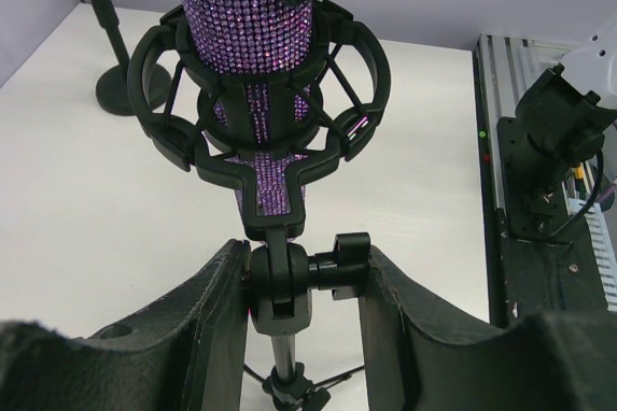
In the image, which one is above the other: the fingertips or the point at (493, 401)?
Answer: The fingertips
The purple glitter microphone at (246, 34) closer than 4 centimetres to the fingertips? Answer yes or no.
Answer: No
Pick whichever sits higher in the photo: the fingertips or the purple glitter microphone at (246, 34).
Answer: The purple glitter microphone at (246, 34)
